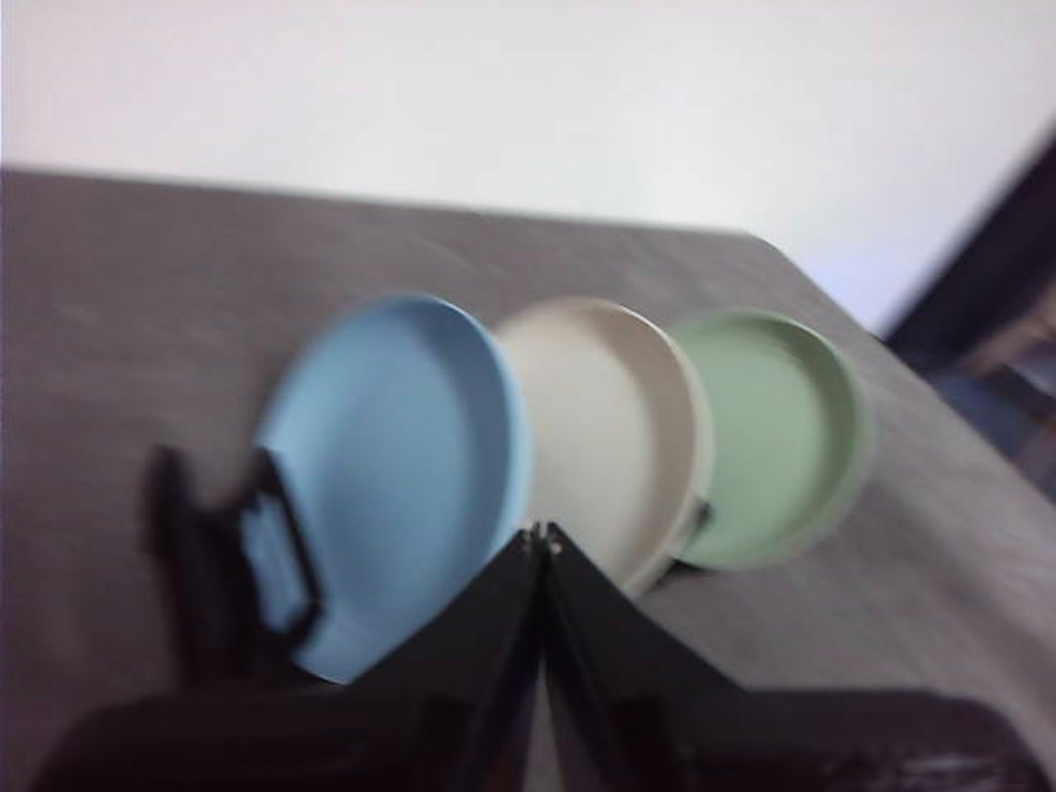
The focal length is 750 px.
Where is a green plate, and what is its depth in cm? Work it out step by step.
Position in the image: (794, 421)
Edge pixels: (768, 311), (778, 560)
Apparent span = sqrt((778 - 768)^2 + (560 - 311)^2) = 249 px
Actual span ≈ 18.9 cm
Distance from the camera = focal length * actual span / apparent span = 750 * 18.9 / 249 = 56.9 cm
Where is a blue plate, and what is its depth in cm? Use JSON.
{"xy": [393, 429], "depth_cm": 41.6}
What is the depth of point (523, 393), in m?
0.505
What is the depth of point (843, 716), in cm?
5.5
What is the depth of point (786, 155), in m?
1.096
